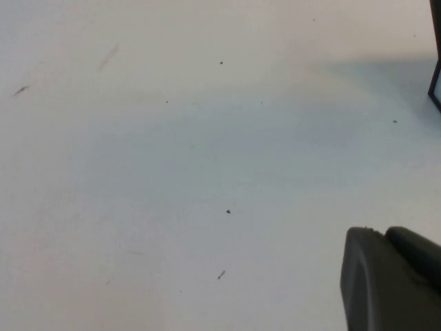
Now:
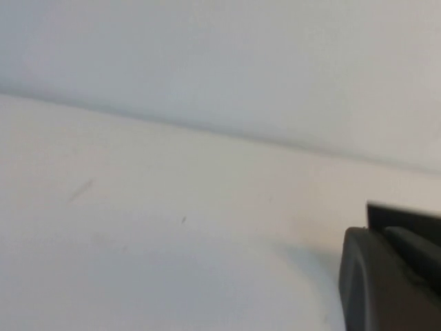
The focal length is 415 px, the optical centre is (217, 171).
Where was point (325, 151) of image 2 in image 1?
out of view
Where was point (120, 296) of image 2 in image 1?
[163, 156]
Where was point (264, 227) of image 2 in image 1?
[305, 61]
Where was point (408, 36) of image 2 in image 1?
out of view
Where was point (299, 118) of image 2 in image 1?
out of view
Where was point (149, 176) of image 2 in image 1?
[169, 34]
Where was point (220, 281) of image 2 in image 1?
[263, 124]
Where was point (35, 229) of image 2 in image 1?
[65, 109]
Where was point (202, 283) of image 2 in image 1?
[244, 129]
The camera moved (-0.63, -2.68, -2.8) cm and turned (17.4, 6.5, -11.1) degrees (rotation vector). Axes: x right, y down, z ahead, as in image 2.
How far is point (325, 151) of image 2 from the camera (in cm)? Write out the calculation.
Same point in image 1: out of view, so can't triangulate
Depth by eye ≈ 63.9 cm
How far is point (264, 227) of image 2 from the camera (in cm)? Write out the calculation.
Same point in image 1: (305, 61)
Lens distortion: small
With the camera's turn undone = (305, 61) rotated by (-17.4, -6.5, 11.1) degrees = (262, 203)
Shift in y = 203 − 227 = -24 px
Pixels from centre = 203 − 171 = 32 px
Depth = (focal length × move down − pixels from centre × move ahead) / shift = (415 × (-2.68) − 32 × (-2.8)) / (-24) = (-1112.2 − (-89.6)) / (-24) = -1022.6 / (-24) = 42.6 cm
